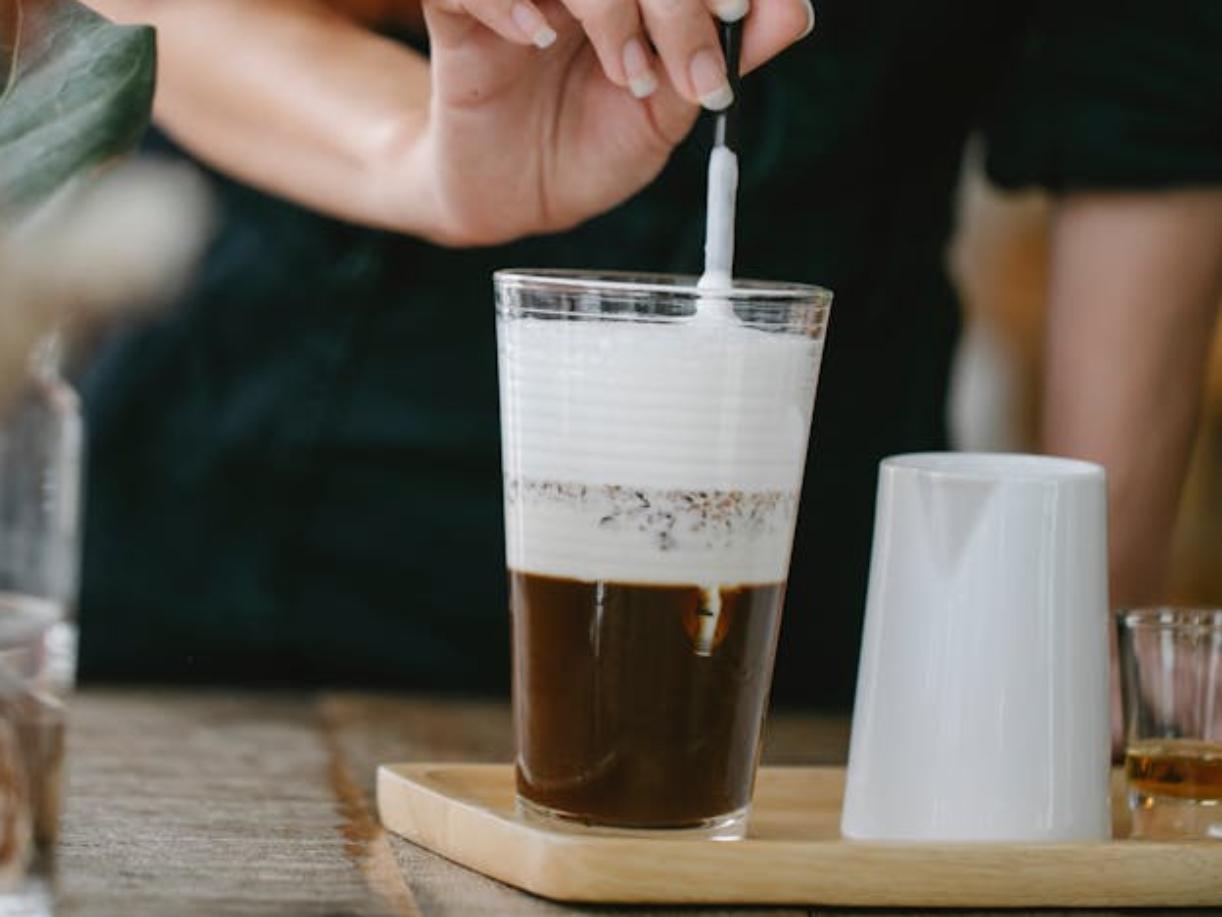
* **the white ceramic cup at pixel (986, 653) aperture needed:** 64 mm
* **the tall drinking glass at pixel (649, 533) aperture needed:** 72 mm
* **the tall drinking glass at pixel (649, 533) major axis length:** 139 mm
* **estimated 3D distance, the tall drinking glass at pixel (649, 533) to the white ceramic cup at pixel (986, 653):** 95 mm
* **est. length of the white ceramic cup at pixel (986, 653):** 98 mm
